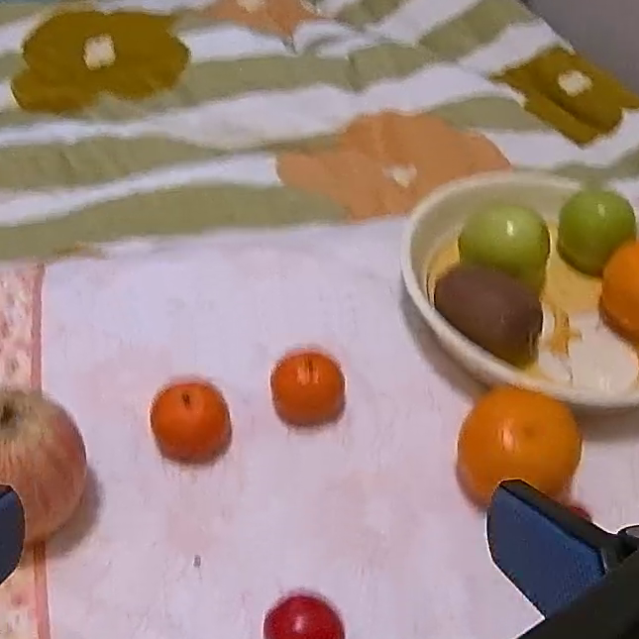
With 12 o'clock as straight ahead, which is closer to the direction of the apple near <596, 223> for a viewer at the camera looking where it looks: 9 o'clock or 3 o'clock?
Answer: 3 o'clock
If the arm on the image's left takes whichever of the two is further left, which does it take, the apple near <596, 223> or the kiwi near <492, 308>?
Answer: the kiwi
In normalised coordinates running from -1 at the right edge to +1 at the left edge, is the kiwi near <492, 308>'s horizontal coordinate positive or negative?
Answer: negative
